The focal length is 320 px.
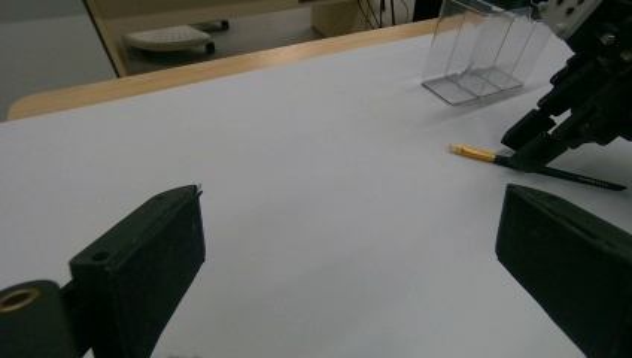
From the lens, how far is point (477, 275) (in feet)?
0.72

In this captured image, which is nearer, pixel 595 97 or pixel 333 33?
pixel 595 97

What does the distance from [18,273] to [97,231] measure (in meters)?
0.05

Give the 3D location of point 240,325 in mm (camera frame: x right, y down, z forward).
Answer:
(-45, 88, 193)

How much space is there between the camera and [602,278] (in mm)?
62

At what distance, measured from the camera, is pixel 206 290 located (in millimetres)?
208

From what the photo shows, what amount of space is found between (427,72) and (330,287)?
294 millimetres

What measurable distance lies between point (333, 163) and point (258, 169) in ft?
0.22

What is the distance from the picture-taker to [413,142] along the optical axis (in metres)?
0.32

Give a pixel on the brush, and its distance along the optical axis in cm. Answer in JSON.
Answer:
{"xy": [476, 154], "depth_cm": 30.3}

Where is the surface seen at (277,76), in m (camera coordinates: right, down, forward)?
(-0.048, -0.129, 0.409)

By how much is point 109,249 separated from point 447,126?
33.9cm

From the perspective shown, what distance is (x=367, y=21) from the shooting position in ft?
5.29

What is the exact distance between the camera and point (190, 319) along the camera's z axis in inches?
7.65

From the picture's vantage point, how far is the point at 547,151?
0.878ft

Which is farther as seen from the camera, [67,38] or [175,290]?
[67,38]

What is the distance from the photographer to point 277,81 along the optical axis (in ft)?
1.31

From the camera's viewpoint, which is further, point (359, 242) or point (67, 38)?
point (67, 38)
